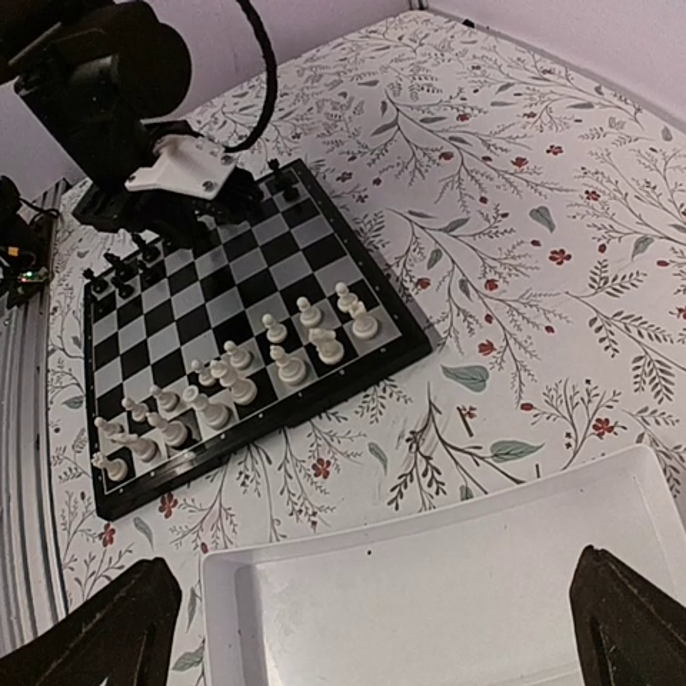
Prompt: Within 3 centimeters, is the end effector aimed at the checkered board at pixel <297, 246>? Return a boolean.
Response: False

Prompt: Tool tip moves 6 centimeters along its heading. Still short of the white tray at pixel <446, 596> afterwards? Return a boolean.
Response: True

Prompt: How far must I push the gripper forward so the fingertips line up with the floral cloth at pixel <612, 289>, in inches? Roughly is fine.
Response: 10

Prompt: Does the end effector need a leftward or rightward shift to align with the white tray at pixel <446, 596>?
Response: right

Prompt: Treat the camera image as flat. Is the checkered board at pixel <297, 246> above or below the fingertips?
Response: Above

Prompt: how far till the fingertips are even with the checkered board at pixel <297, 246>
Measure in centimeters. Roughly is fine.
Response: 34

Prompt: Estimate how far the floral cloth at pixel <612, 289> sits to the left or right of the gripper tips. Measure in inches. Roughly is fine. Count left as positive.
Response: -7

